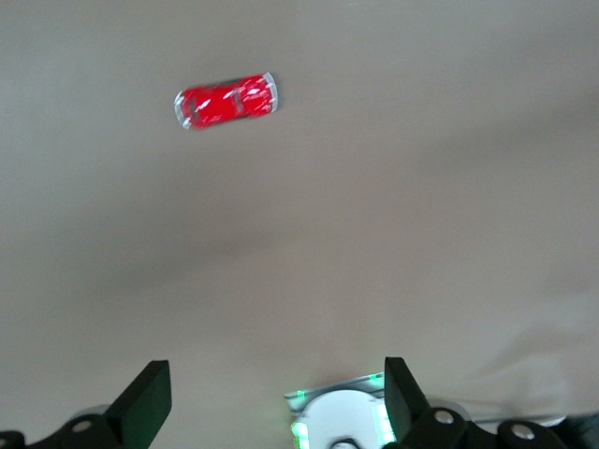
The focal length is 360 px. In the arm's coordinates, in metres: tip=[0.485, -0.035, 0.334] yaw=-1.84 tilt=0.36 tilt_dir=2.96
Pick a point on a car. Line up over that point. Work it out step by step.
Car: at (202, 107)
Where the gripper would land: (283, 162)
Gap right in the picture ≈ -0.090 m
Gap up in the picture ≈ 0.075 m
Picture right, in the arm's axes = (cos(yaw), sin(yaw)) = (cos(-1.84), sin(-1.84)) = (-0.266, -0.964)
Picture up, in the arm's axes = (-sin(yaw), cos(yaw)) = (0.964, -0.266)
Move = gap right × picture right + gap up × picture up = -0.090 × (-0.266, -0.964) + 0.075 × (0.964, -0.266) = (0.096, 0.067) m
New position = tip + move = (0.485, -0.035) + (0.096, 0.067) = (0.581, 0.032) m
Distance to move = √(0.096² + 0.067²) = 0.117 m
Lined up to begin with (within 0.02 m)? 0.117 ≥ 0.02, so no
